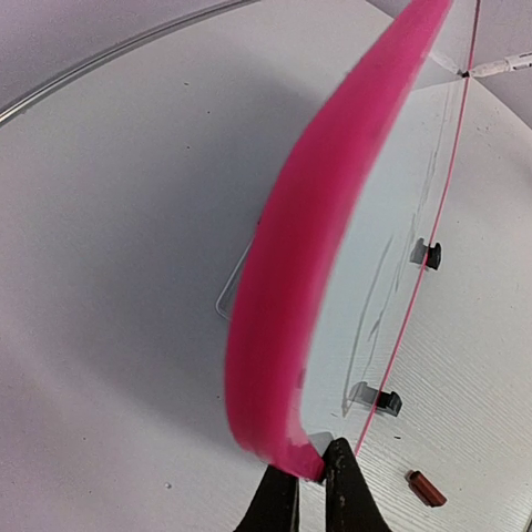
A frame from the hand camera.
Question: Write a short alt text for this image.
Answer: A curved bright pink piece close to the camera over a pale surface with a few small dark objects.

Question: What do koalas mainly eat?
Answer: Koalas mainly eat eucalyptus leaves.

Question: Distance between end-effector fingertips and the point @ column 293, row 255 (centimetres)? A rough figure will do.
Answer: 6cm

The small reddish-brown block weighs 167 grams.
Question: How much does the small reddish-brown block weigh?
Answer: The small reddish-brown block weighs 167 grams.

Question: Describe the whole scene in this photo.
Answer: A large, curved bright pink piece stretches from the top of the view down to the black parts at the bottom edge, in front of a pale surface. To its right are a thin pink line, two small black pieces and a small reddish-brown block. A shiny, pale curved edge runs across the upper left corner.

